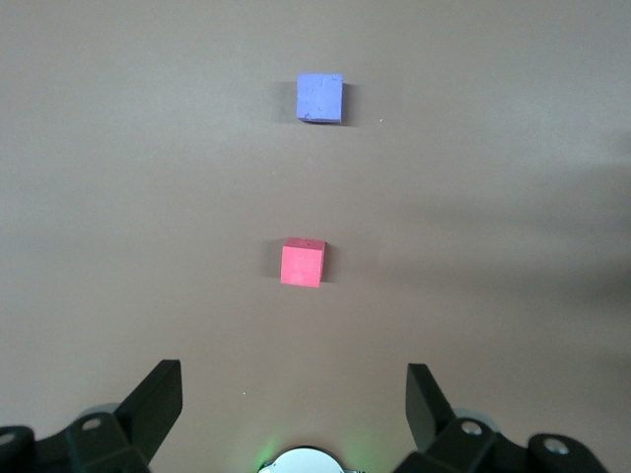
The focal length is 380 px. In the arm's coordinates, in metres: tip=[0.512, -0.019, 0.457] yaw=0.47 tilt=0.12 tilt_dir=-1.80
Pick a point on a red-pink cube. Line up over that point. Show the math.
Red-pink cube: at (302, 261)
Spot straight below the gripper: (335, 227)
Offset right in the picture ≈ -0.048 m
Offset up in the picture ≈ -0.043 m
Picture right, in the arm's axes = (cos(yaw), sin(yaw)) = (cos(0.47), sin(0.47)) = (0.892, 0.453)
Picture up, in the arm's axes = (-sin(yaw), cos(yaw)) = (-0.453, 0.892)
Move = offset right × picture right + offset up × picture up = -0.048 × (0.892, 0.453) + (-0.043) × (-0.453, 0.892) = (-0.023, -0.060) m
Goal = tip + move = (0.512, -0.019) + (-0.023, -0.060) = (0.489, -0.079) m
Length of the move = √((-0.023)² + (-0.060)²) = 0.064 m
Lined up already (within 0.02 m)? 0.064 ≥ 0.02, so no
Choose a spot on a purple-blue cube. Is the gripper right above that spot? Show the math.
Purple-blue cube: at (320, 98)
Spot straight below the gripper: (335, 227)
Offset right in the picture ≈ -0.015 m
Offset up in the picture ≈ 0.188 m
Picture right, in the arm's axes = (cos(yaw), sin(yaw)) = (cos(0.47), sin(0.47)) = (0.892, 0.453)
Picture up, in the arm's axes = (-sin(yaw), cos(yaw)) = (-0.453, 0.892)
Move = offset right × picture right + offset up × picture up = -0.015 × (0.892, 0.453) + 0.188 × (-0.453, 0.892) = (-0.099, 0.161) m
Goal = tip + move = (0.512, -0.019) + (-0.099, 0.161) = (0.413, 0.142) m
Length of the move = √((-0.099)² + 0.161²) = 0.189 m
Lined up (within 0.02 m)? 0.189 ≥ 0.02, so no
